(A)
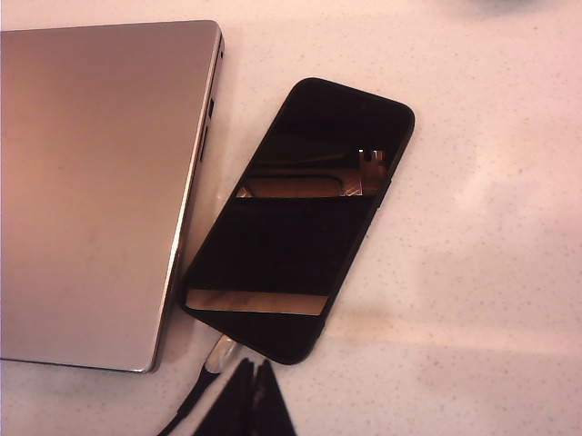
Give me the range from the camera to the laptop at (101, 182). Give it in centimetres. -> 24.5 cm
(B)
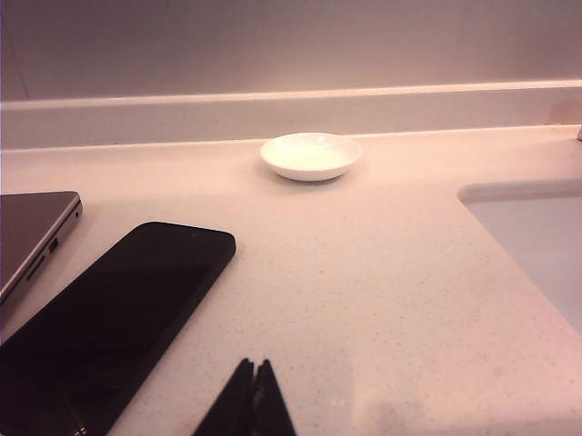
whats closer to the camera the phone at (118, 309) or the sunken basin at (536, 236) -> The phone
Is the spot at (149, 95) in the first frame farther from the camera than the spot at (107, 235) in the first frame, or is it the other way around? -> The spot at (149, 95) in the first frame
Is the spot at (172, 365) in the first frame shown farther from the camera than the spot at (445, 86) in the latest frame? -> No
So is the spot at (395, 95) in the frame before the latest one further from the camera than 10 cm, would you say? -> Yes
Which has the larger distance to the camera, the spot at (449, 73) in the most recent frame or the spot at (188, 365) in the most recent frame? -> The spot at (449, 73) in the most recent frame
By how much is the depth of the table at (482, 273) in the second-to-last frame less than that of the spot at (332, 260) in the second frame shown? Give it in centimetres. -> 7.4 cm
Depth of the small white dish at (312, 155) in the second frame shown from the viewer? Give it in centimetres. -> 44.1 cm
